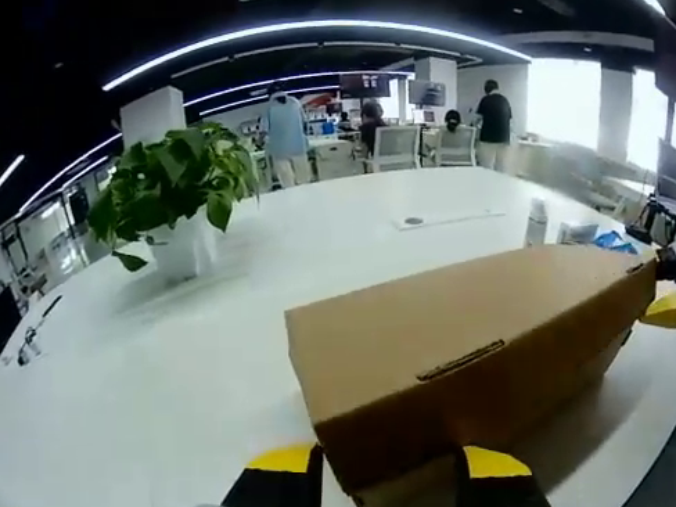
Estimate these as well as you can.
Where in the image do you see the potted green plant, and how far from the camera (in cm)? If it isn't there, say "None".

(169, 187), 41.9cm

If you measured straight from the spot at pixel (370, 143) to the long brown cardboard shoe box at (460, 326) with a ruler, what would you get? Tell me briefly. If it isn't there, say "None".

approx 275.9cm

Quick check: how far is the spot at pixel (326, 435) from the spot at pixel (178, 132)? Tell me briefly.

About 50.6cm apart.

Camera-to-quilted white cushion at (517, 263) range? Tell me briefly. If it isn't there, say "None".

None

